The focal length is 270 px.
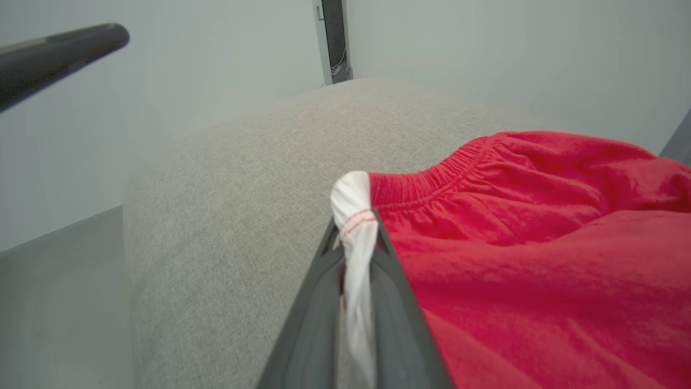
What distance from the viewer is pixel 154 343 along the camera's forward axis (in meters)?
0.182

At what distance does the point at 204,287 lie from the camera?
0.663ft

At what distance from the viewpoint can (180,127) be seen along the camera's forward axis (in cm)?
74.4

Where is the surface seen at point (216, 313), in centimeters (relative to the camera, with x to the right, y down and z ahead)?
(-9.0, 8.4, 18.5)

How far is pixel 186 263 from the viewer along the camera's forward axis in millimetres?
222

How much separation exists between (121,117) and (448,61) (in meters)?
0.856

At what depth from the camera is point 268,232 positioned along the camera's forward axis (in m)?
0.231

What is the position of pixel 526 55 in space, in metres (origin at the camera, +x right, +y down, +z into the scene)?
(0.389, -0.296, 0.561)

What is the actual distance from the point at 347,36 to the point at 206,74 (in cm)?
56.5

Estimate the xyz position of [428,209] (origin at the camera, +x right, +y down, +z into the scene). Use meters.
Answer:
(0.063, 0.012, 0.202)

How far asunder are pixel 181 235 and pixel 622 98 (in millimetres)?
718

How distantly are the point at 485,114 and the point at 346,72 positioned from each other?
856mm

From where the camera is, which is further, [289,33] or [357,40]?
[357,40]

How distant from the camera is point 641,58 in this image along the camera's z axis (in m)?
0.417

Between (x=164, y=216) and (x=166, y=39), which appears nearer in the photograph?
(x=164, y=216)

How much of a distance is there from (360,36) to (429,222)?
95.8 cm

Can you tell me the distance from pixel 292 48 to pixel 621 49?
0.751m

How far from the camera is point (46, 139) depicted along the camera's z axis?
562 millimetres

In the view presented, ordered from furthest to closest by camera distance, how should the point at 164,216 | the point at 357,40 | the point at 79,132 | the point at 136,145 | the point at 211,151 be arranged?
the point at 357,40 → the point at 136,145 → the point at 79,132 → the point at 211,151 → the point at 164,216

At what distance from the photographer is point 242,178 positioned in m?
0.296

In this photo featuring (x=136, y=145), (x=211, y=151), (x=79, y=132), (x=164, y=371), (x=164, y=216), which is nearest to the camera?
(x=164, y=371)

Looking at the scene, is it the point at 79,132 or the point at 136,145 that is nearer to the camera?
the point at 79,132

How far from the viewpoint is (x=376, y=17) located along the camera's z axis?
0.859 meters
